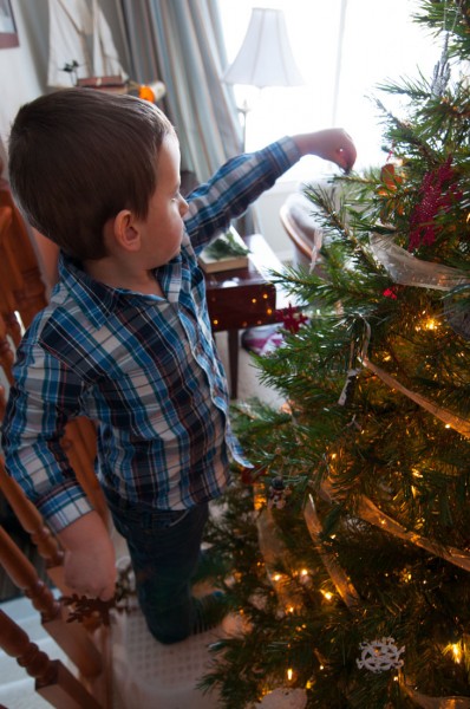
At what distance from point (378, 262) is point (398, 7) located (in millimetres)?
2705

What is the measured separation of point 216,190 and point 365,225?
45 cm

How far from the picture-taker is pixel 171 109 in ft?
8.32

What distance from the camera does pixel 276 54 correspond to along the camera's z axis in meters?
2.02

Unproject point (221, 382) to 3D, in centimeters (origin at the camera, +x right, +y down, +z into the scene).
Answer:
(-2, 5, 89)

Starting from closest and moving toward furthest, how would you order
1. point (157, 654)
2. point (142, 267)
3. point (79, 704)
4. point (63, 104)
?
point (63, 104) < point (142, 267) < point (79, 704) < point (157, 654)

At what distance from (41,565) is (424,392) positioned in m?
1.56

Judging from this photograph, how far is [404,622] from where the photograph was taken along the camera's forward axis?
58 centimetres

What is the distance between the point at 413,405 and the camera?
0.59m

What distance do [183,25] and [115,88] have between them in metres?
0.68

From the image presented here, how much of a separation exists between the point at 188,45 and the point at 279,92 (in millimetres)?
771

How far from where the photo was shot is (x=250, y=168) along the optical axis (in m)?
0.91

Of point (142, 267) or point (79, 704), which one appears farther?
point (79, 704)

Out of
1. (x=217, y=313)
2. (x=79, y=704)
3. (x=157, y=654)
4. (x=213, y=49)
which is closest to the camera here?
(x=79, y=704)

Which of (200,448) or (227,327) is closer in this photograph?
(200,448)

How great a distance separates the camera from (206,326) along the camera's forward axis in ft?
2.91

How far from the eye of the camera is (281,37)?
1999mm

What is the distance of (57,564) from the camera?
105 cm

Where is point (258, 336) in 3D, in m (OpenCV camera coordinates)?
(0.11, -0.09, 2.52)

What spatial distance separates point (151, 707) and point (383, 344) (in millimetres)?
1035

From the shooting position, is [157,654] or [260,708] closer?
[260,708]

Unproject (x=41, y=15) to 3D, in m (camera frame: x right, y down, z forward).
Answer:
(-0.84, -1.48, 2.23)

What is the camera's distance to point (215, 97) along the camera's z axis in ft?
8.29
